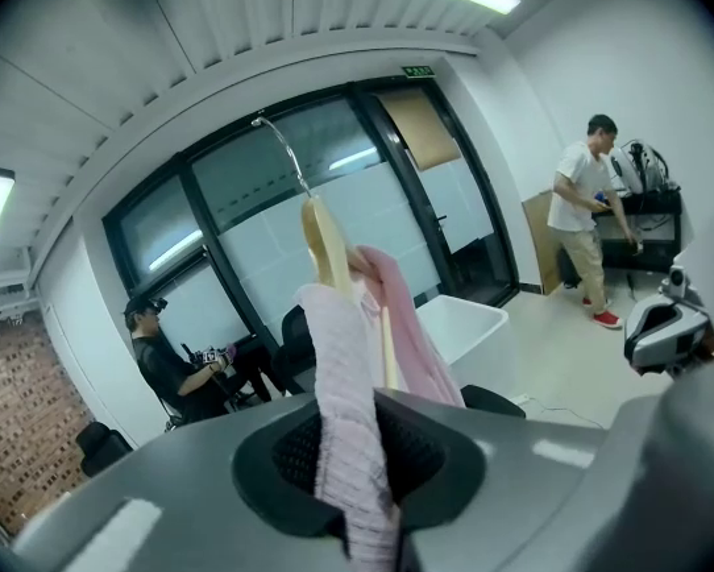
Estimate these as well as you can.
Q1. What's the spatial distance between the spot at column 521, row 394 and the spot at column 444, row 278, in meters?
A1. ~1.122 m.

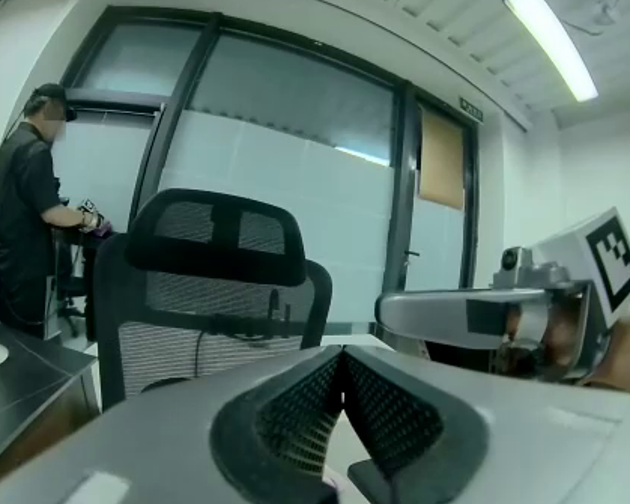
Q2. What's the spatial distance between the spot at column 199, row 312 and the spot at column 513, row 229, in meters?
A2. ~2.307 m.

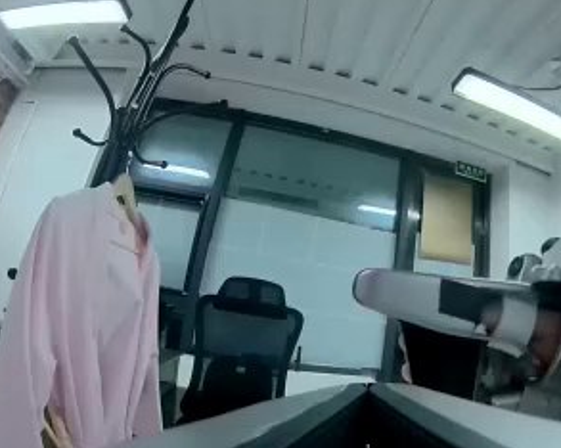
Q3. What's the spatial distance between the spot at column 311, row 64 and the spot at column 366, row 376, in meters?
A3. ~2.611 m.

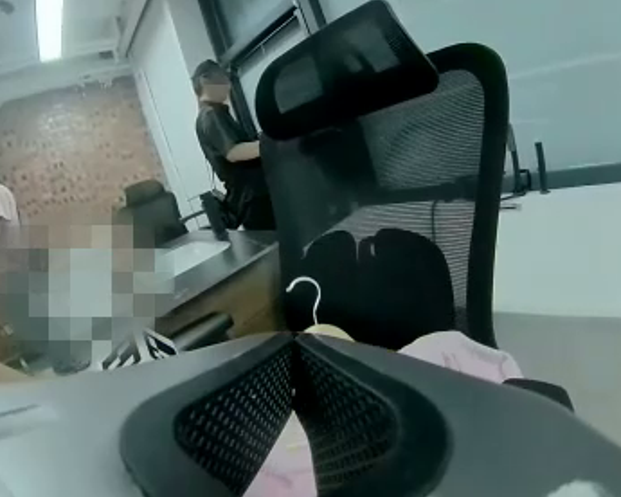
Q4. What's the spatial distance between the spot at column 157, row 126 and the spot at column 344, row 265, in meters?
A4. ~2.853 m.

